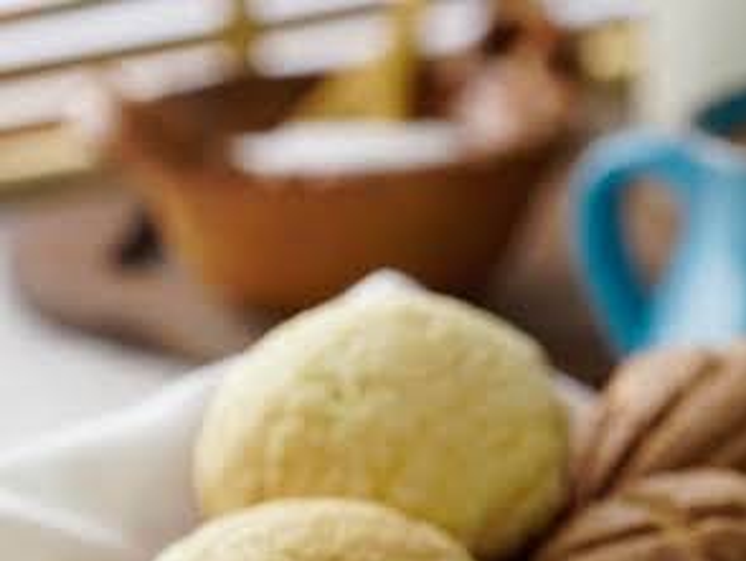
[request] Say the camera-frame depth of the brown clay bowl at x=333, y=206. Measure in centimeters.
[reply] 103.4cm from the camera.
